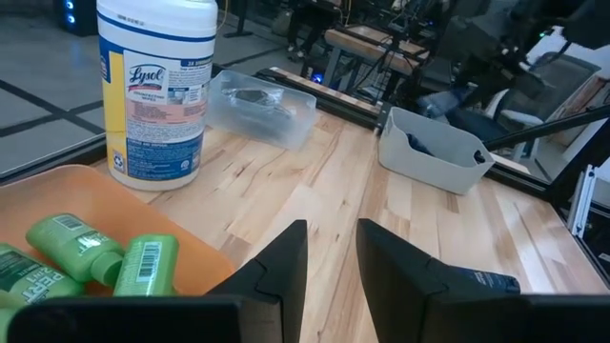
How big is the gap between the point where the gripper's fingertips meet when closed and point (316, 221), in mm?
301

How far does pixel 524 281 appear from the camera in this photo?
0.43m

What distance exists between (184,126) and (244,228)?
0.13m

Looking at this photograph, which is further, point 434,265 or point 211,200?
point 211,200

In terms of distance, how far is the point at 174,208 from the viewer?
356 millimetres

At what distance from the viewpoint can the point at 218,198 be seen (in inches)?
15.39

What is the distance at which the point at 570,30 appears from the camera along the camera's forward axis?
332 millimetres

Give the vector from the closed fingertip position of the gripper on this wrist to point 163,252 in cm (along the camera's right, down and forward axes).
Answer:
(-11.8, 4.0, 12.2)

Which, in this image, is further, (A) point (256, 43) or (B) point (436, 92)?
(A) point (256, 43)

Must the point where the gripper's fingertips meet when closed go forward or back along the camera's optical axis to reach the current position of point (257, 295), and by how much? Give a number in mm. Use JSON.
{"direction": "back", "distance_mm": 52}

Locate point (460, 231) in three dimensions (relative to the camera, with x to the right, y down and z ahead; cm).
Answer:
(24.3, 8.9, 48.5)

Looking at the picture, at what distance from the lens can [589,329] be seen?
3.6cm

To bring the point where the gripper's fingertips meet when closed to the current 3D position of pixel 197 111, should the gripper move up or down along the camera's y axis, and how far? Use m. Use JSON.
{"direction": "up", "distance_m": 0.088}

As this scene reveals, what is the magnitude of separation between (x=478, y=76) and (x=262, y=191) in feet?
1.17

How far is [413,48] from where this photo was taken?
210.3 cm

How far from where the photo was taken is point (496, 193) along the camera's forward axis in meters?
0.64

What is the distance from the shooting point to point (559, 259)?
49.8 centimetres

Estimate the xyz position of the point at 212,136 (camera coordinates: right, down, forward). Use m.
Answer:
(-0.156, -0.062, 0.507)

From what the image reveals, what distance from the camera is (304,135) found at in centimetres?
53.2

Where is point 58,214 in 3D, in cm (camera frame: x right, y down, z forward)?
(-22.0, 3.6, 27.0)

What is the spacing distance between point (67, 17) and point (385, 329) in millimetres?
4166

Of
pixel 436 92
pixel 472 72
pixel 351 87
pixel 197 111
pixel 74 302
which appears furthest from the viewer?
pixel 351 87

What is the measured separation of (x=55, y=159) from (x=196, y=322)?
408 mm

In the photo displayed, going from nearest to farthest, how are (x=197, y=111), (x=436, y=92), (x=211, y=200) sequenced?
(x=197, y=111)
(x=211, y=200)
(x=436, y=92)

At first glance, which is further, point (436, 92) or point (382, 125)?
point (382, 125)

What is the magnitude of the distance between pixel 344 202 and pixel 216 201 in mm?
185

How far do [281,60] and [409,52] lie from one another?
9.089 ft
